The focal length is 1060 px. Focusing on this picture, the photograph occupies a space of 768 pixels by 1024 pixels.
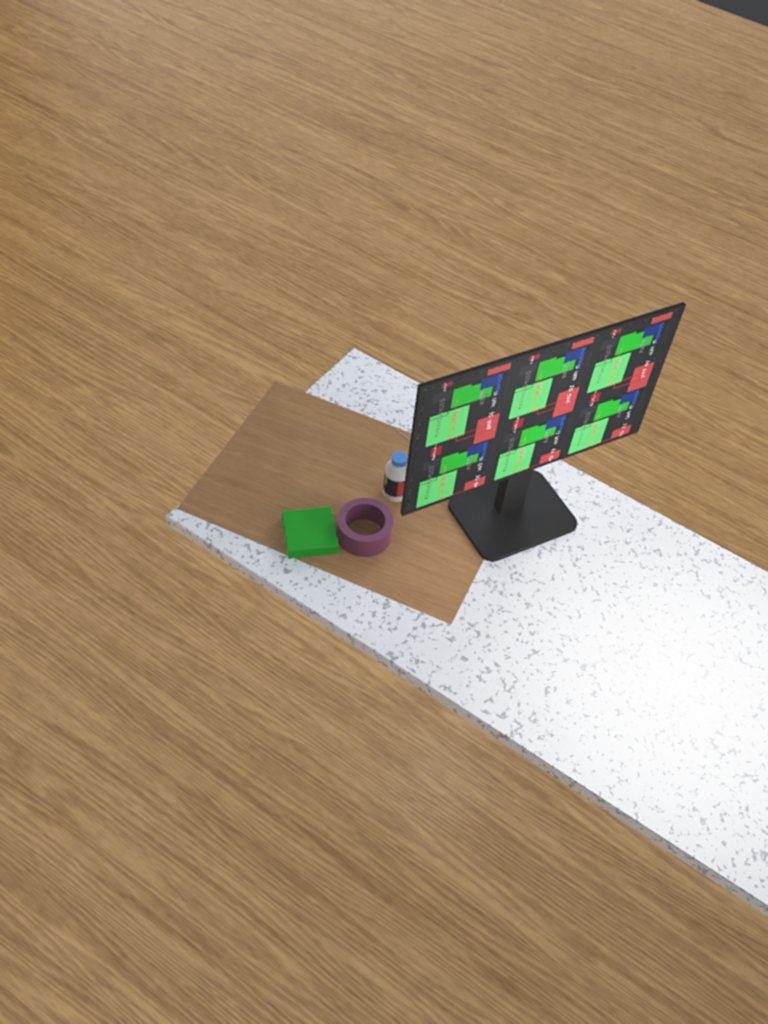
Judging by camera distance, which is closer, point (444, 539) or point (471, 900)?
point (444, 539)

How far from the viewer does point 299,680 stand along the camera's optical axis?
2880 millimetres

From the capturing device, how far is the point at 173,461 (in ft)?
10.95

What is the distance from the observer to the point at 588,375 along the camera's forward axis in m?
1.84

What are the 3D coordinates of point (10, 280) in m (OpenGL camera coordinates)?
(-1.346, 0.834, -3.816)

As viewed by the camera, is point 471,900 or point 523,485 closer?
point 523,485

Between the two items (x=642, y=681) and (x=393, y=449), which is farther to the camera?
(x=393, y=449)

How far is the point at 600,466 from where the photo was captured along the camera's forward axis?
345.5 centimetres

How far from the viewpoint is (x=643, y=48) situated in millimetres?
5231

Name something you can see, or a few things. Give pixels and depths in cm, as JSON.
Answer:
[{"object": "box", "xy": [310, 532], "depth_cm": 200.2}, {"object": "bottle", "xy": [395, 477], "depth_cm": 204.0}]

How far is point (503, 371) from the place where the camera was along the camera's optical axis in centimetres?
172.0

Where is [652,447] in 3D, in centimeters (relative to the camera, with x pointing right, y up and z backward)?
(89.4, 21.5, -352.6)

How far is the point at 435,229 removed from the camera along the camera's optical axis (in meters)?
4.19

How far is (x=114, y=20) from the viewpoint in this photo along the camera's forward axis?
5.03 meters

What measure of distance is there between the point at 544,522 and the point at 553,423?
24.8cm

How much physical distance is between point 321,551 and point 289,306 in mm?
2033

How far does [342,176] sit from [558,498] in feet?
8.78

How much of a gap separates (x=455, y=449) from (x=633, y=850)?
53.44 inches
